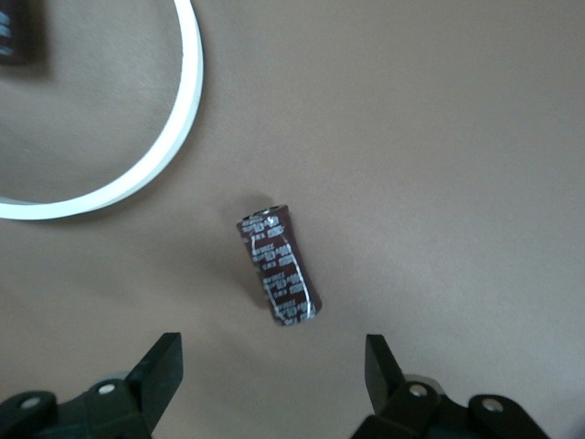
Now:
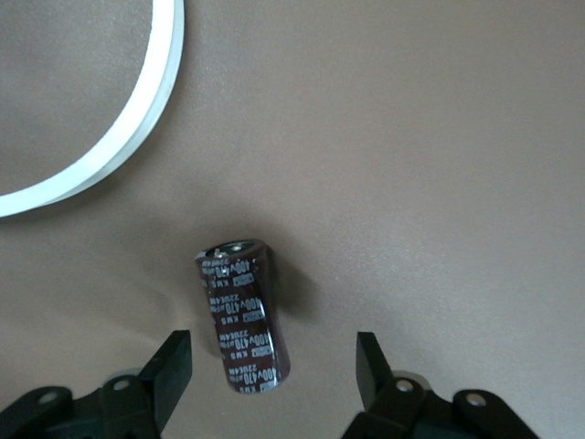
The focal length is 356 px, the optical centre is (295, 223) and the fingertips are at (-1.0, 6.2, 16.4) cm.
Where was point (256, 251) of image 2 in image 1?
[282, 208]
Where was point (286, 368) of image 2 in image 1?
[318, 302]
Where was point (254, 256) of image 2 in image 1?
[281, 212]
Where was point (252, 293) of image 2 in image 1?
[284, 241]
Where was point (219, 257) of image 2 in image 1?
[254, 217]
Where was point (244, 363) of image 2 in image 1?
[285, 300]
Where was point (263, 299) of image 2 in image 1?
[293, 245]
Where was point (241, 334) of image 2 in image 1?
[280, 276]
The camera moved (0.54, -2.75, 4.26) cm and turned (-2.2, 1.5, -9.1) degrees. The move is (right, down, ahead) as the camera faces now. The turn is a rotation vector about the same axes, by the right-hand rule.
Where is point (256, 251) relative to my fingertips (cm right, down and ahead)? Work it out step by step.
In image 1: (282, 208)
Lens distortion: small
Without the rotation = (282, 208) rotated by (2.2, -1.5, 9.1) degrees = (276, 192)
Parallax in y = 192 - 251 = -59 px
Pixels from centre = 192 - 223 = -31 px
Depth = (focal length * move down - pixels from centre * move ahead) / parallax = (356 * (-2.75) - (-31) * 4.26) / (-59) = (-979 - (-132.06)) / (-59) = -846.94 / (-59) = 14.4 cm
Right of the camera = (x - centre x) * depth / focal length = (256 - 295) * 14.4 / 356 = -1.6 cm
Down from the camera = (y - centre y) * depth / focal length = (251 - 223) * 14.4 / 356 = 1.1 cm
Offset = (right, down, depth) - fingertips = (-1.6, 1.1, 14.4) - (-1.0, 6.2, 16.4) = (-0.6, -5.1, -2.0) cm
Would closing now pinch that exact spot? no
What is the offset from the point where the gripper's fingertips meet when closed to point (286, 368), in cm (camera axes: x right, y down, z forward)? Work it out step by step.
In image 1: (318, 302)
Lens distortion: small
Without the rotation = (318, 302) rotated by (2.2, -1.5, 9.1) degrees = (297, 290)
Parallax in y = 290 - 368 = -78 px
Pixels from centre = 290 - 223 = 67 px
Depth = (focal length * move down - pixels from centre * move ahead) / parallax = (356 * (-2.75) - 67 * 4.26) / (-78) = (-979 - 285.42) / (-78) = -1264.42 / (-78) = 16.2 cm
Right of the camera = (x - centre x) * depth / focal length = (286 - 295) * 16.2 / 356 = -0.4 cm
Down from the camera = (y - centre y) * depth / focal length = (368 - 223) * 16.2 / 356 = 6.6 cm
Offset = (right, down, depth) - fingertips = (-0.4, 6.6, 16.2) - (-1.0, 6.2, 16.4) = (0.6, 0.4, -0.2) cm
Would closing now pinch that exact spot? yes
